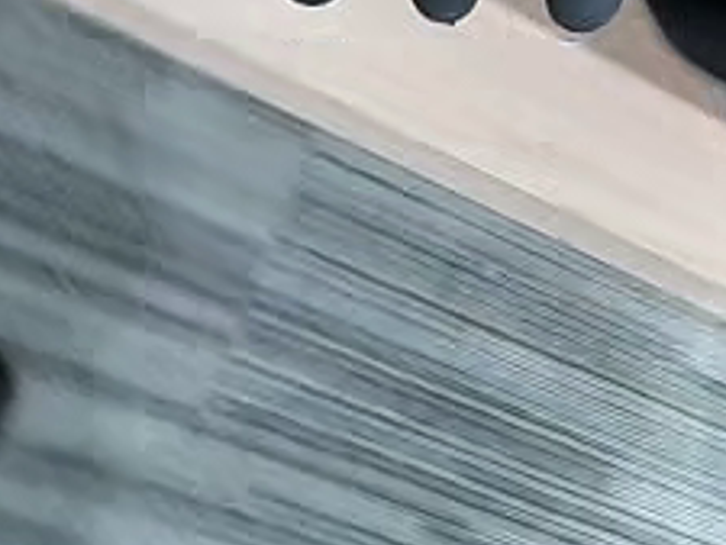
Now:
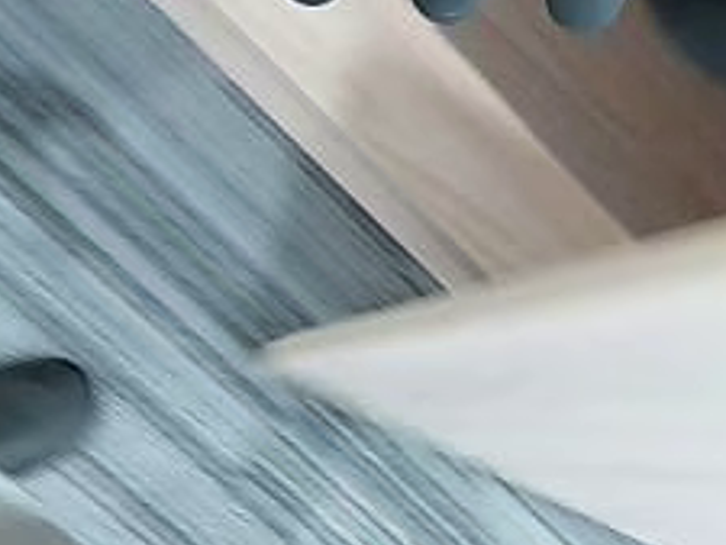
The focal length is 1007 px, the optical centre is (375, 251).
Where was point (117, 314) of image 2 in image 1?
[25, 291]
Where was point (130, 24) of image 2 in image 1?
out of view
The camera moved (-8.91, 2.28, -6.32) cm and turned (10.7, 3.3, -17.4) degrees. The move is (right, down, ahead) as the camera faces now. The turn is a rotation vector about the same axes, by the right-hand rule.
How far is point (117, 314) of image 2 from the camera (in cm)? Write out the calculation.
Same point in image 1: (25, 291)
Lens distortion: small
Corrected for the turn = (25, 291) rotated by (-10.7, -3.3, 17.4) degrees = (-71, 362)
Parallax in x = -71 − 117 = -188 px
Pixels from centre = -71 − 375 = -446 px
Depth = (focal length × move right − pixels from centre × move ahead) ÷ parallax = (1007 × (-8.91) − (-446) × (-6.32)) ÷ (-188) = (-8972.37 − 2818.72) ÷ (-188) = -11791.09 ÷ (-188) = 62.7 cm
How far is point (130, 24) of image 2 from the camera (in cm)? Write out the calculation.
Same point in image 1: out of view, so can't triangulate
Depth by eye ≈ 65.4 cm
